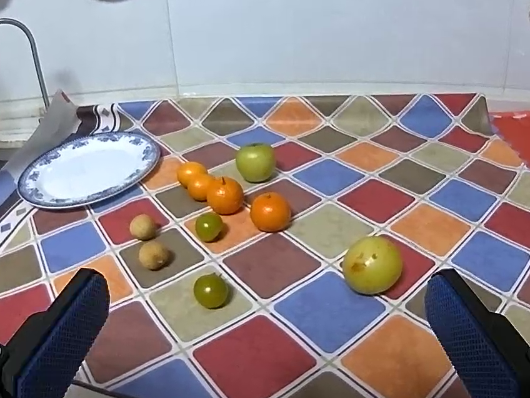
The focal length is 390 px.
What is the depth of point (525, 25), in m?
0.54
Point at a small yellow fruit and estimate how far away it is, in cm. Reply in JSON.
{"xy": [144, 229], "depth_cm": 37.7}
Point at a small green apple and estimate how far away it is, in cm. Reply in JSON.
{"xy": [255, 158], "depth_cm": 45.7}
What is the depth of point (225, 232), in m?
0.39
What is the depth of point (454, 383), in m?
0.21
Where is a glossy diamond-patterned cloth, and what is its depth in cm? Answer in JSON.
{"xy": [415, 169], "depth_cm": 48.2}
